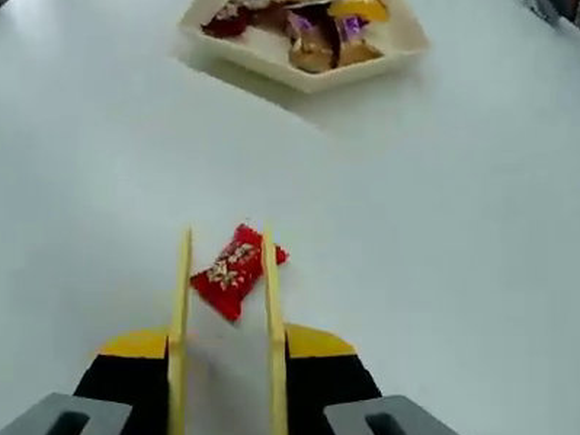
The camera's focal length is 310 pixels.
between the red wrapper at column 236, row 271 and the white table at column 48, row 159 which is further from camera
The farther one is the white table.
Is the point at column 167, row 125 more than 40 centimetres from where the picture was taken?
No.
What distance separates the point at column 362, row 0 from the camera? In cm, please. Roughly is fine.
The point at column 362, row 0 sits about 20 centimetres away.
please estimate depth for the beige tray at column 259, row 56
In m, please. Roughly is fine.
0.17 metres or so.
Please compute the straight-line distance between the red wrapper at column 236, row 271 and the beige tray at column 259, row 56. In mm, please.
I get 128 millimetres.
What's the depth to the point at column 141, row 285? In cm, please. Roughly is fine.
14 centimetres, roughly.
